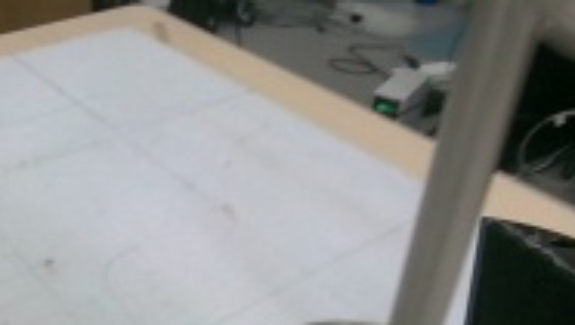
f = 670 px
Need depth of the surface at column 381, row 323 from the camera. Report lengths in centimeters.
Around 34.5 centimeters.
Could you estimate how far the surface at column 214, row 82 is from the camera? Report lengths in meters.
Around 0.590 meters.
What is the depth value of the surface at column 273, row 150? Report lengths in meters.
Around 0.492 meters.
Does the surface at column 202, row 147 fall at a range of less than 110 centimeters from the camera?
Yes.
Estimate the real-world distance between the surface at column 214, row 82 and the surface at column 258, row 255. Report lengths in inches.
Around 9.6 inches.
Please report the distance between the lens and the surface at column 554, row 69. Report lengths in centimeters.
Around 173.4 centimeters.
